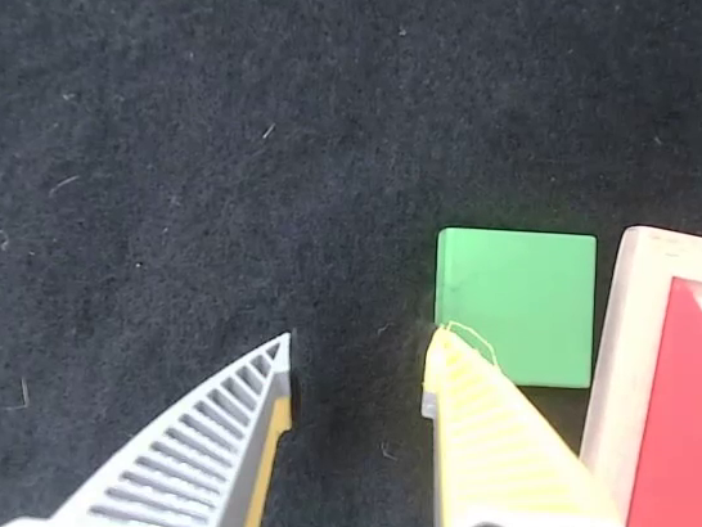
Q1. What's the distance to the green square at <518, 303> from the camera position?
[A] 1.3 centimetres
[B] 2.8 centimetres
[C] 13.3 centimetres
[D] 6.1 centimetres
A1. C

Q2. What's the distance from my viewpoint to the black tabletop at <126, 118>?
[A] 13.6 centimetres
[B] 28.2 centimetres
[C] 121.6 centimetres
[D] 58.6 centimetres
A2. A

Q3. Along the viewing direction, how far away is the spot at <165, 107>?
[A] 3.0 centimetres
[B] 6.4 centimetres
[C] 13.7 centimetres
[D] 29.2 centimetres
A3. C

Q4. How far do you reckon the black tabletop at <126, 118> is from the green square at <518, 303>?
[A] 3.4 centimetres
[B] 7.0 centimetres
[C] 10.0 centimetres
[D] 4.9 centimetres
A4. C

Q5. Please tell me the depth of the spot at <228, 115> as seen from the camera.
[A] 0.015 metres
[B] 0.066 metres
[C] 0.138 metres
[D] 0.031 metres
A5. C

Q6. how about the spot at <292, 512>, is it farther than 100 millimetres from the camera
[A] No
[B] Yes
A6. B

